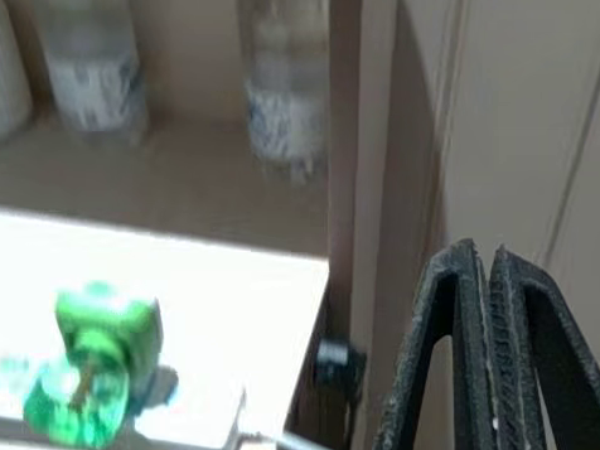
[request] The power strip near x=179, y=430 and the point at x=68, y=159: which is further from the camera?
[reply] the point at x=68, y=159
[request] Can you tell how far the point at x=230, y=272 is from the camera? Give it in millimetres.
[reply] 598 millimetres
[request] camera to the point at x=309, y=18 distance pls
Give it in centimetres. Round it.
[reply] 61 centimetres
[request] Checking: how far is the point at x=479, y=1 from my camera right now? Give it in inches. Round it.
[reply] 26 inches
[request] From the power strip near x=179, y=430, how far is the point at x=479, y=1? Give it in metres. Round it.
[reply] 0.41 metres
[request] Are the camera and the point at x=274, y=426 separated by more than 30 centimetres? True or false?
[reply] true
